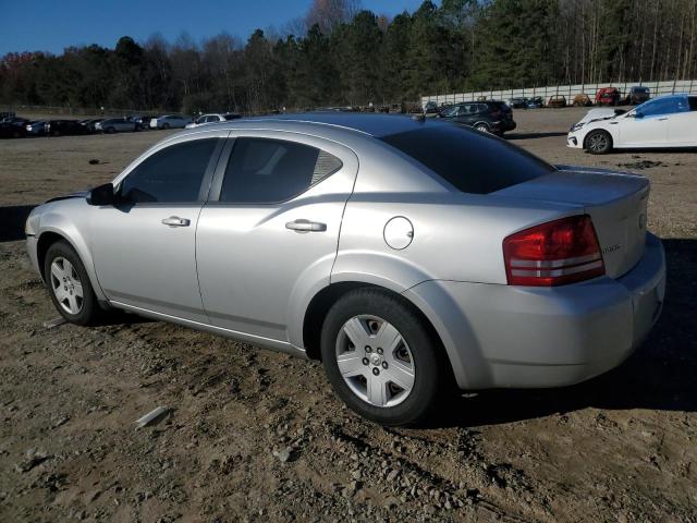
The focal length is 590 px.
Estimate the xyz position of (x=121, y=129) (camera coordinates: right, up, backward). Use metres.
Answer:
(-22.20, 12.94, -57.50)

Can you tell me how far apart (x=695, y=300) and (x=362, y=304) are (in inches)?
122

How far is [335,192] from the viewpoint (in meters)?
3.13

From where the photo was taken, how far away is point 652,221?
733 centimetres

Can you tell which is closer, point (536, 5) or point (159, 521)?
point (159, 521)

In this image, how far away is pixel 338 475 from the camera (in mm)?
2705

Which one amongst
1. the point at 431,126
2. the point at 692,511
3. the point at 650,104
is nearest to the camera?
the point at 692,511

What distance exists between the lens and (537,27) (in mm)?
78625

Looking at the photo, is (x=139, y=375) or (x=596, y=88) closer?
(x=139, y=375)

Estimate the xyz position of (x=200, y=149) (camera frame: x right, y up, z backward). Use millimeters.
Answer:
(-970, 733, -3863)

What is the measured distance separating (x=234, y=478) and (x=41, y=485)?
90 cm

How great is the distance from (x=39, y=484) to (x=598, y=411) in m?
2.82

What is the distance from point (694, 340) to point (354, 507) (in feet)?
8.89

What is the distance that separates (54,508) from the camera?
101 inches

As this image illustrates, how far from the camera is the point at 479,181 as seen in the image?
3.06 metres

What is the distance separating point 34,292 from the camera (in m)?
5.71

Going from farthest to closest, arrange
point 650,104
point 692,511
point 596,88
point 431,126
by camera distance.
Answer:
1. point 596,88
2. point 650,104
3. point 431,126
4. point 692,511

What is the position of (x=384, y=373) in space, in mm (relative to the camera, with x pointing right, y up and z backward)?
(186, -568, -2994)

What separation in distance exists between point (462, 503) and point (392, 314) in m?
0.89

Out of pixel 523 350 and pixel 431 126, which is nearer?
pixel 523 350

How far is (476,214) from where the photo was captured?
2.70m

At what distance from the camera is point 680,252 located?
5.87 metres

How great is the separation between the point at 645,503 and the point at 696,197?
7.90m
